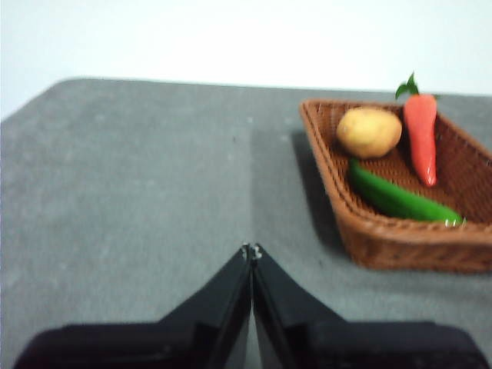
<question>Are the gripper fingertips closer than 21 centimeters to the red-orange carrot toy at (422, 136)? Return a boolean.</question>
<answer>false</answer>
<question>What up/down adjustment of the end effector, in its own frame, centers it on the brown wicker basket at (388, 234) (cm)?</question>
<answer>down 4.8 centimeters</answer>
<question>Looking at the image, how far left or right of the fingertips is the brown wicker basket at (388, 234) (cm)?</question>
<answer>right 9.7 centimeters</answer>
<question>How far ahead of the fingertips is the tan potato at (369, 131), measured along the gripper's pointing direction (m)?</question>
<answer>about 0.302 meters</answer>
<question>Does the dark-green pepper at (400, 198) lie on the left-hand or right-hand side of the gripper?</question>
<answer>right</answer>
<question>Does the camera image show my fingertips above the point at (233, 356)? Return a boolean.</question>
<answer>true</answer>
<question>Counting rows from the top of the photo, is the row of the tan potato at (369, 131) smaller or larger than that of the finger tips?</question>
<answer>smaller</answer>
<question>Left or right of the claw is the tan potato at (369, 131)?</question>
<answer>right</answer>
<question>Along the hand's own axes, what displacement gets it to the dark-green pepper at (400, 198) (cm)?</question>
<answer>right 14.1 centimeters; down 5.7 centimeters; forward 19.3 centimeters</answer>
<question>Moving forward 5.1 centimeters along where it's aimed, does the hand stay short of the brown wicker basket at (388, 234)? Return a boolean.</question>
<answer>true</answer>
